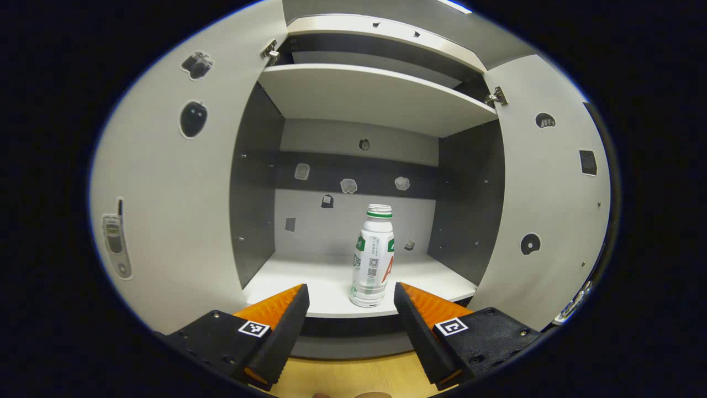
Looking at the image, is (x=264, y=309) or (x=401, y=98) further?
(x=401, y=98)

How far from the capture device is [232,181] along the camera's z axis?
0.756ft

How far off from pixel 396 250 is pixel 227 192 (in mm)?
519

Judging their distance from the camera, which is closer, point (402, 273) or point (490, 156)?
point (490, 156)

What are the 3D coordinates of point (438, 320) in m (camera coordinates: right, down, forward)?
(0.051, 0.080, 0.072)

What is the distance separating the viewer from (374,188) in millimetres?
523

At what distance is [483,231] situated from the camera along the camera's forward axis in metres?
0.321

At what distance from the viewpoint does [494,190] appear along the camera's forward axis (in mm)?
294

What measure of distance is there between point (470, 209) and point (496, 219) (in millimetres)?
99

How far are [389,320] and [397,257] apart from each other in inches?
9.54

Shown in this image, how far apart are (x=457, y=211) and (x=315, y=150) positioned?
0.456 m

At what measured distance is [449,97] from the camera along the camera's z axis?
261 mm

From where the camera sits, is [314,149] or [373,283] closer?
[373,283]

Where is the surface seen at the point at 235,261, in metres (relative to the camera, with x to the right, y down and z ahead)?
(-0.200, 0.116, 0.239)

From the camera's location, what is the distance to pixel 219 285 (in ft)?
0.504

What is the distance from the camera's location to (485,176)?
32.3 cm

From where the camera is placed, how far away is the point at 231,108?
15.8 centimetres

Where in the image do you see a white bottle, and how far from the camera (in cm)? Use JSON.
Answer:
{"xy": [373, 256], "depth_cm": 25.4}
